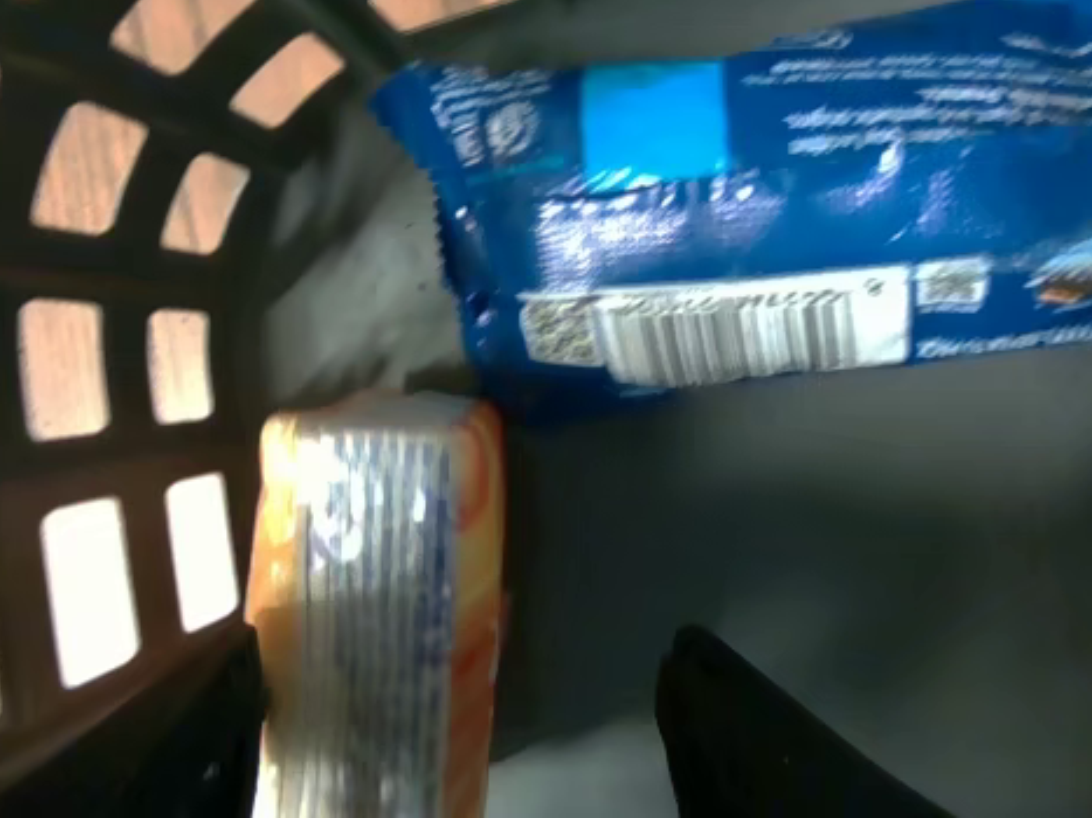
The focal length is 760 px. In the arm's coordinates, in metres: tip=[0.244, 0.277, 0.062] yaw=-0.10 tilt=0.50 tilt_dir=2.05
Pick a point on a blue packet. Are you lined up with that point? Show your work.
Blue packet: pixel (803, 185)
Going straight down, the gripper lands at: (449, 668)
Gap right in the picture ≈ 0.039 m
Gap up in the picture ≈ 0.058 m
Picture right, in the arm's axes = (cos(yaw), sin(yaw)) = (cos(-0.10), sin(-0.10)) = (0.995, -0.100)
Picture up, in the arm's axes = (-sin(yaw), cos(yaw)) = (0.100, 0.995)
Move = gap right × picture right + gap up × picture up = 0.039 × (0.995, -0.100) + 0.058 × (0.100, 0.995) = (0.045, 0.054) m
Goal = tip + move = (0.244, 0.277) + (0.045, 0.054) = (0.289, 0.331) m
Length of the move = √(0.045² + 0.054²) = 0.070 m
Lined up (within 0.02 m)? 0.070 ≥ 0.02, so no
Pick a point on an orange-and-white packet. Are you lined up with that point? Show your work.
Orange-and-white packet: pixel (382, 608)
Going straight down, the gripper lands at: (449, 668)
Gap right in the picture ≈ -0.008 m
Gap up in the picture ≈ 0.008 m
Picture right, in the arm's axes = (cos(yaw), sin(yaw)) = (cos(-0.10), sin(-0.10)) = (0.995, -0.100)
Picture up, in the arm's axes = (-sin(yaw), cos(yaw)) = (0.100, 0.995)
Move = gap right × picture right + gap up × picture up = -0.008 × (0.995, -0.100) + 0.008 × (0.100, 0.995) = (-0.007, 0.009) m
Goal = tip + move = (0.244, 0.277) + (-0.007, 0.009) = (0.237, 0.286) m
Length of the move = √((-0.007)² + 0.009²) = 0.011 m
Lined up (within 0.02 m)? 0.011 < 0.02, so yes
